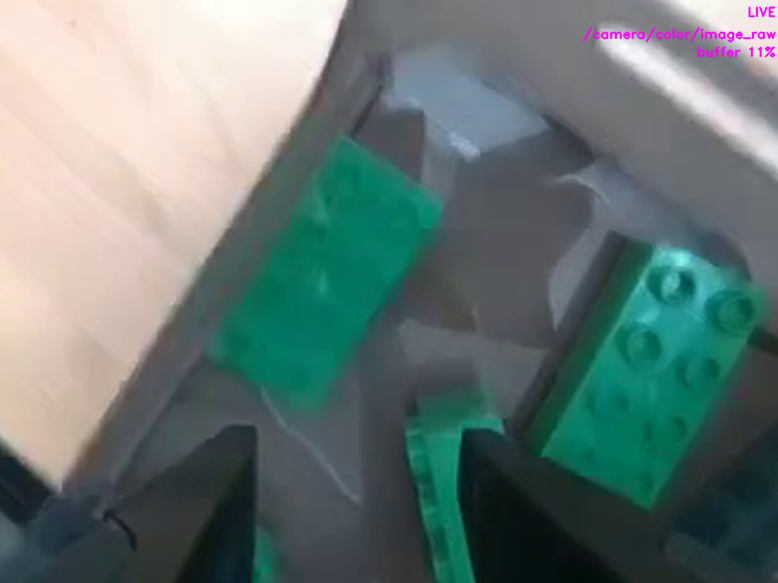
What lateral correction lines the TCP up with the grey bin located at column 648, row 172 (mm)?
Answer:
83 millimetres right.
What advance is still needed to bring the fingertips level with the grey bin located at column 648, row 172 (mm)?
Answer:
108 millimetres.
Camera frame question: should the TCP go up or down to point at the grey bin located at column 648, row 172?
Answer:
Up.
